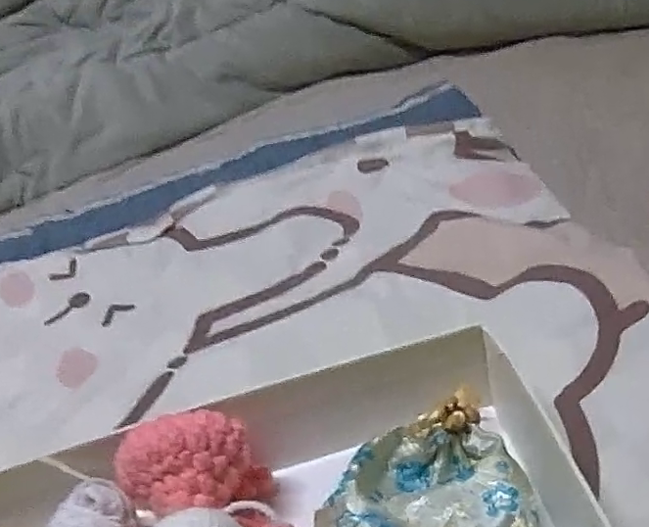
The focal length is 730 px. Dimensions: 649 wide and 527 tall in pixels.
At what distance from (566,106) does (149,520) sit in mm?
504

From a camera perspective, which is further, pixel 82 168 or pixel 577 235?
pixel 82 168

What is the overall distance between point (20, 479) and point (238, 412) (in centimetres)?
11.9

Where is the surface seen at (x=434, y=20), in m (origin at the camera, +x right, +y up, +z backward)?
(0.112, 0.272, -0.770)

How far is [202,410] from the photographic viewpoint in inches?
12.19

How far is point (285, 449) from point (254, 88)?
518 mm

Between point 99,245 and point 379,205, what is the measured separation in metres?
0.235

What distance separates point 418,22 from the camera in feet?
2.526

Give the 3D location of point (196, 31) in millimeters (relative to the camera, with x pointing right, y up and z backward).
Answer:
(-146, 256, -767)

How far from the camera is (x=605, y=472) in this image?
290mm

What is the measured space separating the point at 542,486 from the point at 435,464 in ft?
0.155

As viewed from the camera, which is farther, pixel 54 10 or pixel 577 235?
pixel 54 10

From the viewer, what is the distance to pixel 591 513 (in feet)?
0.765

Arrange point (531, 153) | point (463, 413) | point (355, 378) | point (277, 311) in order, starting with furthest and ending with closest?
point (531, 153) > point (277, 311) > point (355, 378) > point (463, 413)

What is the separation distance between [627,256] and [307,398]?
186 millimetres

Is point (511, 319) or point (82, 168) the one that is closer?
point (511, 319)

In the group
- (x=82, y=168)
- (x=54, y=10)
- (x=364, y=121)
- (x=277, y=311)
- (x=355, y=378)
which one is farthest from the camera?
(x=54, y=10)

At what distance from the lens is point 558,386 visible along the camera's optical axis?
336mm

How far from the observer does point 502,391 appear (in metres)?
0.317

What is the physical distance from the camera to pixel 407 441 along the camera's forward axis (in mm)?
308

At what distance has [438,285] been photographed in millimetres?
428

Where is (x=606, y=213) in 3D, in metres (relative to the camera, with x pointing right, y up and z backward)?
(0.194, 0.039, -0.482)

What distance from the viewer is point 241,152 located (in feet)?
2.237
